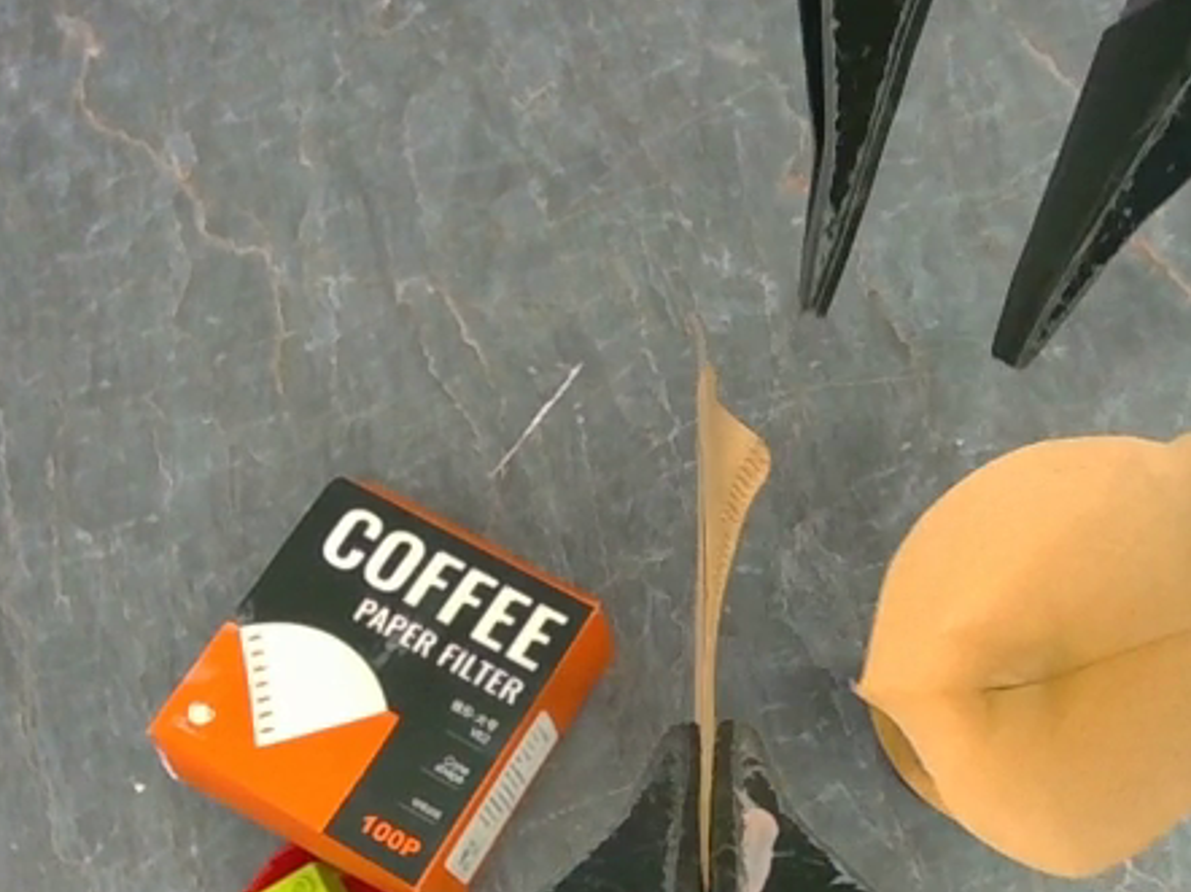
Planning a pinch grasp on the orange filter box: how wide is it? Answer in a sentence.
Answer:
I'd put it at 0.138 m.
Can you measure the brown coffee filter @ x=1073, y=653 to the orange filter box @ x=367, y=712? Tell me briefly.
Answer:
Around 0.270 m.
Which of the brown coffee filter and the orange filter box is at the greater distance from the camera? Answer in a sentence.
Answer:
The orange filter box sits farther back.
